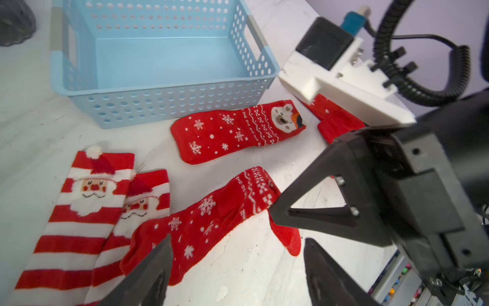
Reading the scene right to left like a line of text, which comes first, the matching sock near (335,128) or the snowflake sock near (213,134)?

The matching sock.

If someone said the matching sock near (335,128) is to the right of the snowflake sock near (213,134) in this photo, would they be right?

Yes.

